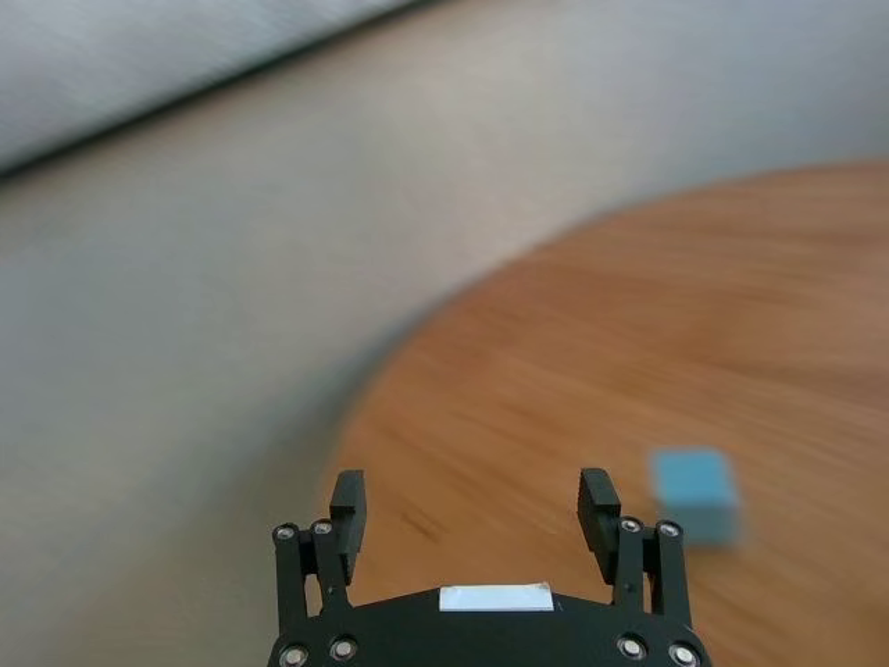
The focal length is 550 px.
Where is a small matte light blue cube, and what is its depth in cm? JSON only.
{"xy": [696, 492], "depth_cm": 23.6}
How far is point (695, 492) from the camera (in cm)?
23.7
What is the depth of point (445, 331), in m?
0.490
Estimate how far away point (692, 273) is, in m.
0.428
